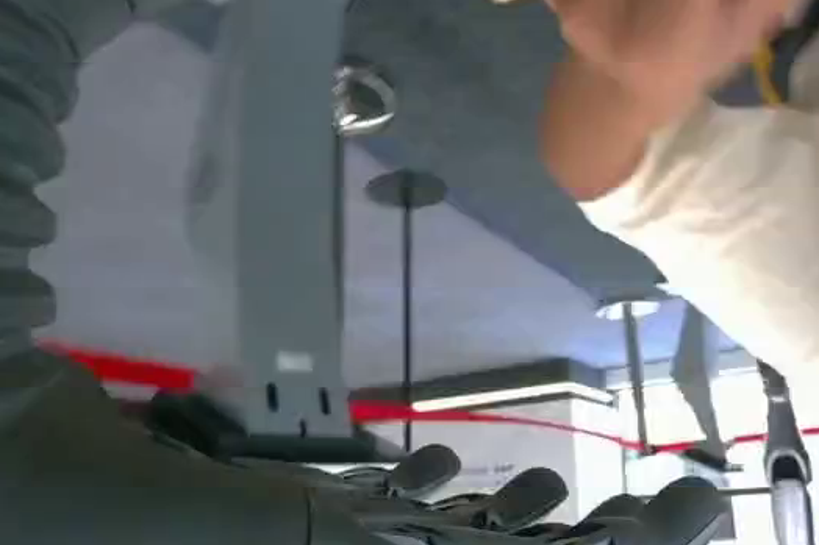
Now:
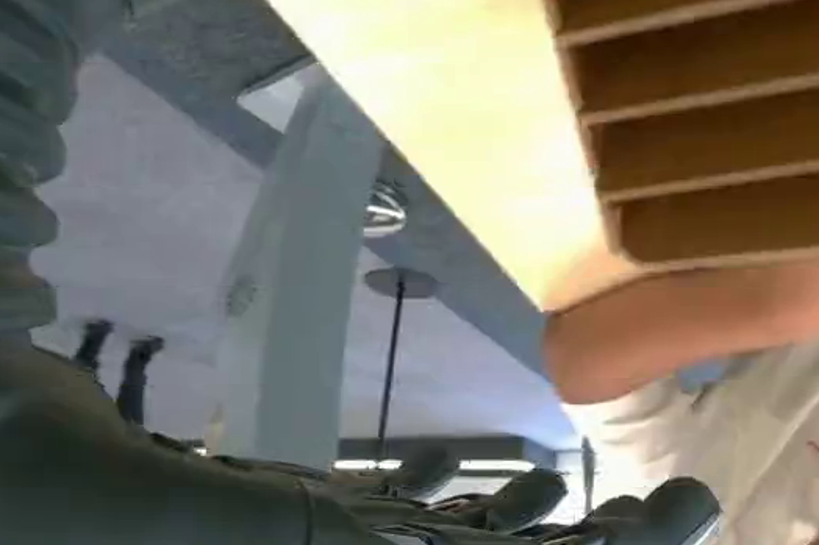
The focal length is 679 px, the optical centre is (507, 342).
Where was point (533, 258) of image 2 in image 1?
out of view
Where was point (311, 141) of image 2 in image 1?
[257, 3]
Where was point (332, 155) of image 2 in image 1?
[285, 9]
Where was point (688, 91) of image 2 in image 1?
out of view
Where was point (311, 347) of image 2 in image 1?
[292, 223]
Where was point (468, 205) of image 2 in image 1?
out of view
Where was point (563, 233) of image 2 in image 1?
out of view
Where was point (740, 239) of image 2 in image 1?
out of view
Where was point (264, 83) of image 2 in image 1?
out of view
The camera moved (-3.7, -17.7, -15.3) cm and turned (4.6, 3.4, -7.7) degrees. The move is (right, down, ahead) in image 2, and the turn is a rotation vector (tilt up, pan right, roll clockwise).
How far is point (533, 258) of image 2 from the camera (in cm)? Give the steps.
Same point in image 1: out of view, so can't triangulate
Depth: about 55.3 cm
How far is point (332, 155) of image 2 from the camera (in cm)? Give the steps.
Same point in image 1: (285, 9)
Lens distortion: small
Without the rotation = (285, 9) rotated by (-4.6, -3.4, 7.7) degrees = (291, 40)
Parallax in y = 40 - 155 = -115 px
Pixels from centre = 40 - 342 = -302 px
Depth = (focal length * move down - pixels from centre * move ahead) / parallax = (679 * (-17.7) - (-302) * (-15.3)) / (-115) = (-12018.3 - 4620.6) / (-115) = -16638.9 / (-115) = 144.7 cm
